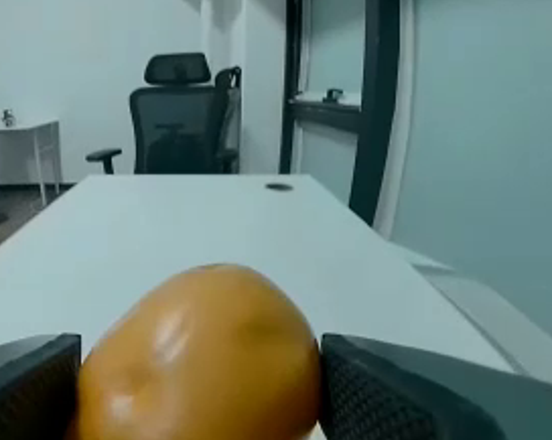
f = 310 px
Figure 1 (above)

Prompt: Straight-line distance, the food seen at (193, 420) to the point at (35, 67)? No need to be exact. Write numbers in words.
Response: Three hundred thirty-three centimetres

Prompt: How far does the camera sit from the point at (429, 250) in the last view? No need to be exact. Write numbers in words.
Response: Ninety-seven centimetres

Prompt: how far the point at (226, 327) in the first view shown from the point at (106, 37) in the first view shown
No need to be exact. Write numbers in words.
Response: Three hundred twelve centimetres

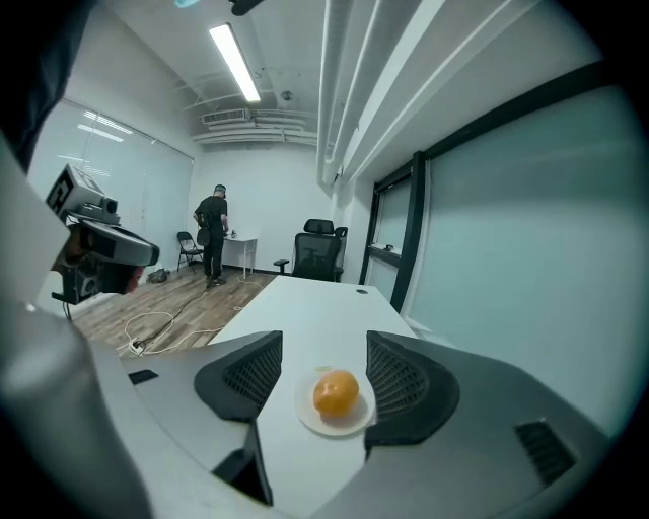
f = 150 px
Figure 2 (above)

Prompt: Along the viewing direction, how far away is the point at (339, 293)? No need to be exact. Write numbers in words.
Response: Seventy-seven centimetres

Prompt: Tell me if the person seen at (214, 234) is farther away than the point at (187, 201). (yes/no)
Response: No

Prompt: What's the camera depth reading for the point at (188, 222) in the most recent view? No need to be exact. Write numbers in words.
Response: Two hundred seventy-one centimetres

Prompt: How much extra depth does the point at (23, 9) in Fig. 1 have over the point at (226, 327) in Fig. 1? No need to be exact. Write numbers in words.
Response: One hundred seventy-four centimetres

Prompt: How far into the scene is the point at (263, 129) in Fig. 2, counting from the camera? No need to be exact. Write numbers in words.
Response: Two hundred twenty-one centimetres

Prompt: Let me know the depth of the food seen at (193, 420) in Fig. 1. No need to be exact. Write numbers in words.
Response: Six centimetres

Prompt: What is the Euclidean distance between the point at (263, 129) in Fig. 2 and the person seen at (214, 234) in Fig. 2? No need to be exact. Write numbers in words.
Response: Two hundred seven centimetres

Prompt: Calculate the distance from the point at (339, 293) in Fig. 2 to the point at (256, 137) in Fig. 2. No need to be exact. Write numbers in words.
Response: Three hundred twenty-two centimetres

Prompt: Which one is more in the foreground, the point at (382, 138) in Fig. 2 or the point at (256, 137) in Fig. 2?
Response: The point at (382, 138) in Fig. 2

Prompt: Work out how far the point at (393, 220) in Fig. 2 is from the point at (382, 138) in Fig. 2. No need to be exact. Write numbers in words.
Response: Eighty-one centimetres

